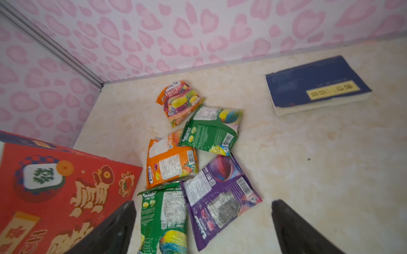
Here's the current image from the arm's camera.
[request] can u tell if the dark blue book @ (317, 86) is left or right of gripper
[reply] right
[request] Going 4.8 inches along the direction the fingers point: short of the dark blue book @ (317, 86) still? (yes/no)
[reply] yes
